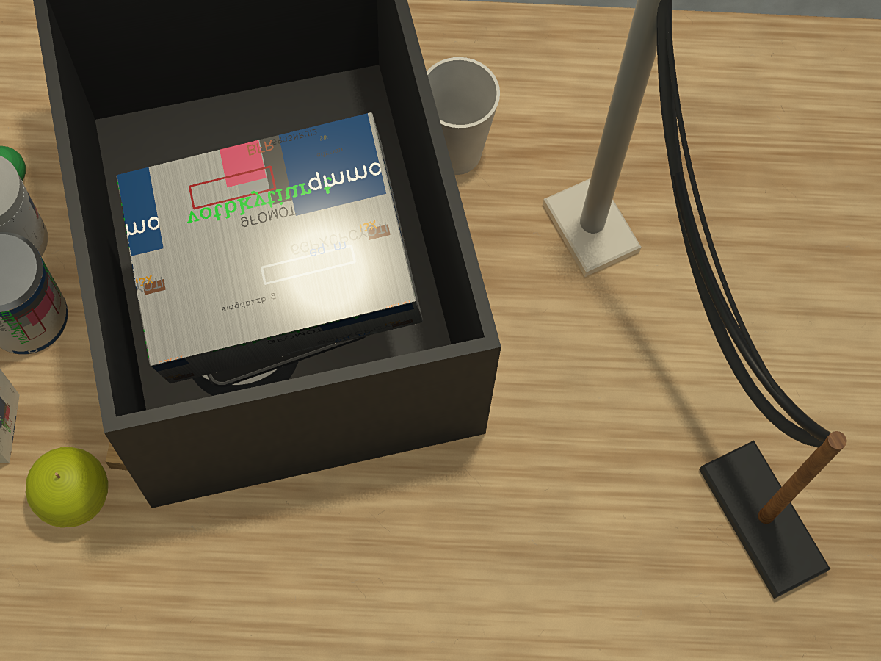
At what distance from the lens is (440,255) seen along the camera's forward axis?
1.27 m

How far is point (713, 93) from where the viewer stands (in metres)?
1.45

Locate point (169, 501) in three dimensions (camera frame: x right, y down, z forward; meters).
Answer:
(-0.235, 0.149, 1.276)

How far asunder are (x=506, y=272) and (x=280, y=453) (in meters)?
0.29

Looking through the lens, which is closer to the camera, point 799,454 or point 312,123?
point 799,454

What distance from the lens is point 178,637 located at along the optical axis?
4.068 feet

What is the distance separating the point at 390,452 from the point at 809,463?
371 mm

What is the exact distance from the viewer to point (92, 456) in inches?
49.26

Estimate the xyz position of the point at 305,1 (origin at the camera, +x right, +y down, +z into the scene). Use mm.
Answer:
(-120, -294, 1315)

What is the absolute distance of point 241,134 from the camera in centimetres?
141.2

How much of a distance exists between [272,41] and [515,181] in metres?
0.26

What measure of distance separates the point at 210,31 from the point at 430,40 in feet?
0.79

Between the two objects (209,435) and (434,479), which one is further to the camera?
(434,479)

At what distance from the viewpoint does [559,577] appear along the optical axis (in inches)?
49.87

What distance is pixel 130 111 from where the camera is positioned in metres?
1.42

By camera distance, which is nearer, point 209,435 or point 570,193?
point 209,435

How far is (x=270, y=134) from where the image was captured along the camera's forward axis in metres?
1.41
